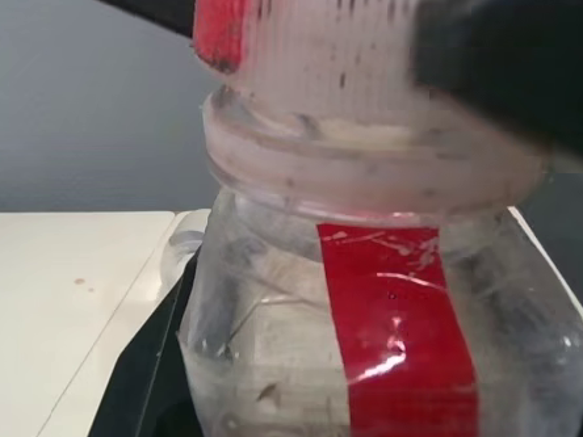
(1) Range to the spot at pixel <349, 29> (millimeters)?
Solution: about 60 mm
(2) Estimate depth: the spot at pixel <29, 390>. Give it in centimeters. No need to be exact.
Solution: about 37 cm
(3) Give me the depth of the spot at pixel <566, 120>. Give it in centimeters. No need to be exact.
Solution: about 6 cm
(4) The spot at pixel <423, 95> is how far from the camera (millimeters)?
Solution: about 63 mm
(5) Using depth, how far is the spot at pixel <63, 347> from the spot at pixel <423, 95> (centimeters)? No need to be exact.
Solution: about 42 cm
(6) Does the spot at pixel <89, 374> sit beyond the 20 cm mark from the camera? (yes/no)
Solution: yes
